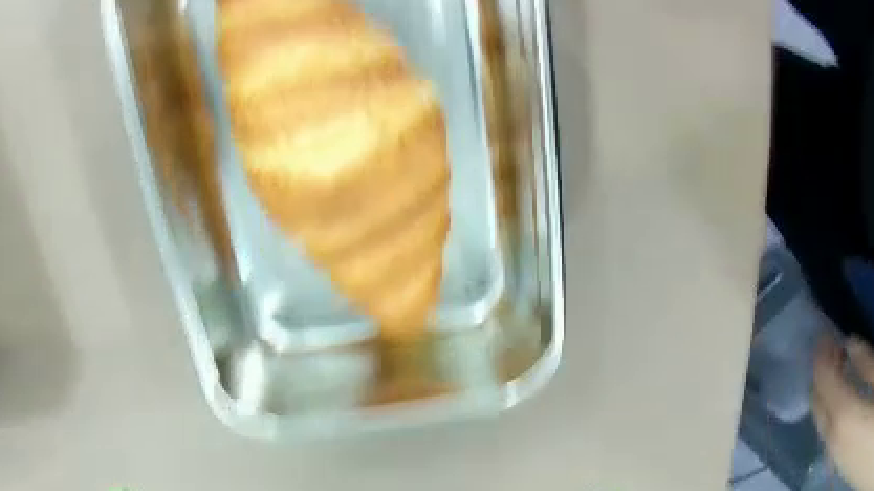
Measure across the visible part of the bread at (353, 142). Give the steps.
Actual size ≈ 6.7 cm
Opposite edges: (243, 165), (443, 125)
Apparent size = sqrt((443 - 243)^2 + (165 - 125)^2) = 204 px
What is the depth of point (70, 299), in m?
0.31
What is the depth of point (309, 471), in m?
0.35
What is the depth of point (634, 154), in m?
0.29
